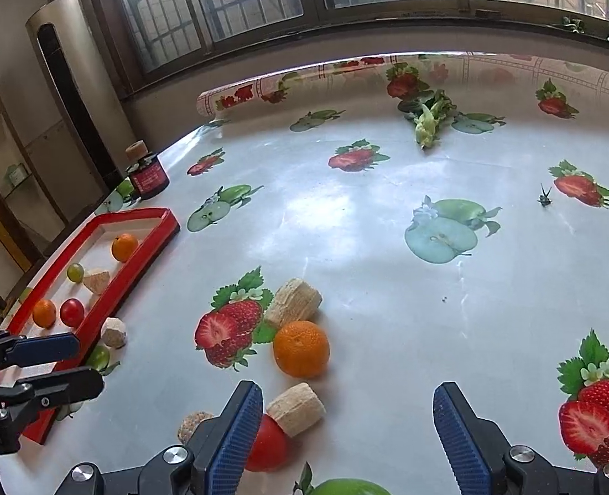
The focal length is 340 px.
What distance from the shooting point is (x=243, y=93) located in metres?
0.598

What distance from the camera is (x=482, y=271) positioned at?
0.736ft

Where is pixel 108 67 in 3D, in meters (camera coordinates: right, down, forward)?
(-1.246, -1.166, 1.658)

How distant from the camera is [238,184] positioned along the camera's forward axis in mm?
436

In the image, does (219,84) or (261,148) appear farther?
(219,84)

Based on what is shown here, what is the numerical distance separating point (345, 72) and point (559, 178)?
0.375m

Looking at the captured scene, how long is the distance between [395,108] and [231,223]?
0.341 metres

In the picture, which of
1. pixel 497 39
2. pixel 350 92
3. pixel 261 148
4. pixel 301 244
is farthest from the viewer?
pixel 497 39

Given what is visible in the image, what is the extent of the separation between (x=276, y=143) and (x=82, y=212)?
161.0 cm

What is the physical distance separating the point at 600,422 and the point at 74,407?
0.399 metres

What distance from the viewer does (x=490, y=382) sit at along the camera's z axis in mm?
162

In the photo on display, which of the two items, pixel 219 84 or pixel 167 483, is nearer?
pixel 167 483

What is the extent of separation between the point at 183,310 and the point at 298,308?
0.120 meters

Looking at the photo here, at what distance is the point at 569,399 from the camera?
0.135 m

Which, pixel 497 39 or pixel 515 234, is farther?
pixel 497 39

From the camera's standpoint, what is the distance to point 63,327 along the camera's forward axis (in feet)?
1.066

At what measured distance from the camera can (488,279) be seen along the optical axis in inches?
8.54

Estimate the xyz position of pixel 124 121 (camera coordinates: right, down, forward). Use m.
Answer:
(-1.127, -0.813, 1.808)

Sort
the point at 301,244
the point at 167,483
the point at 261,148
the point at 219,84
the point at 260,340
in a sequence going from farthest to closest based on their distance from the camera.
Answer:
1. the point at 219,84
2. the point at 261,148
3. the point at 301,244
4. the point at 260,340
5. the point at 167,483

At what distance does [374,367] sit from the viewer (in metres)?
0.193

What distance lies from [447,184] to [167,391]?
1.024 ft

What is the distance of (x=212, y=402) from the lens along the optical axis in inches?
8.07

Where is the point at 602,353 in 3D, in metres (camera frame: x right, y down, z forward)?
(0.186, 0.059, 0.145)
